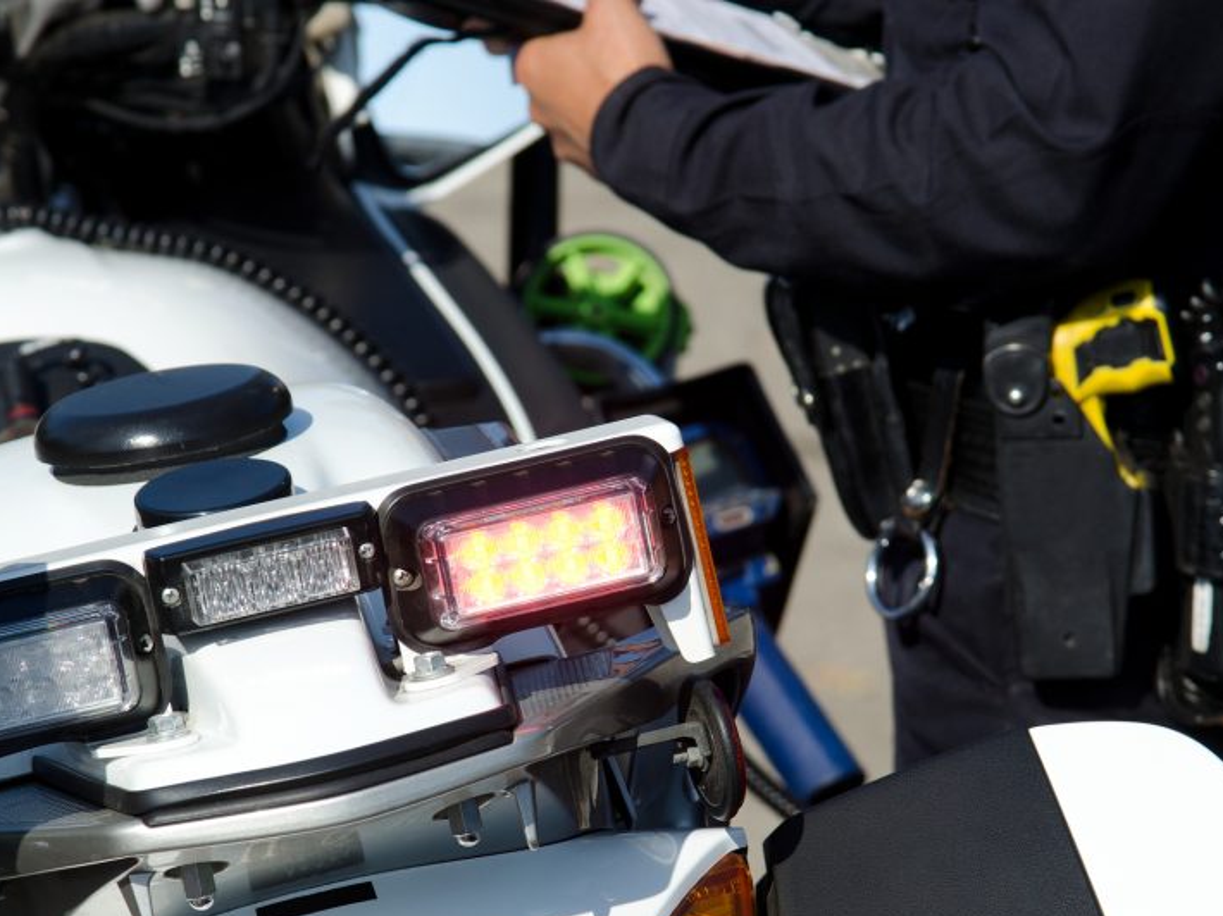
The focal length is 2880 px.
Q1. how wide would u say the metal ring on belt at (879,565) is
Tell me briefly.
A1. About 4 cm.

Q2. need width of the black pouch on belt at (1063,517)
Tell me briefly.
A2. It's about 7 cm across.

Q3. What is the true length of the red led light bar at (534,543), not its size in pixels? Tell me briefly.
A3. It comes to about 11 cm.

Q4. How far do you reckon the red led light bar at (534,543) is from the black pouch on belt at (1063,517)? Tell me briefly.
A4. Roughly 47 cm in a straight line.

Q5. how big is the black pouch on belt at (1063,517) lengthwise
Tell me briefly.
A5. 18 cm or so.

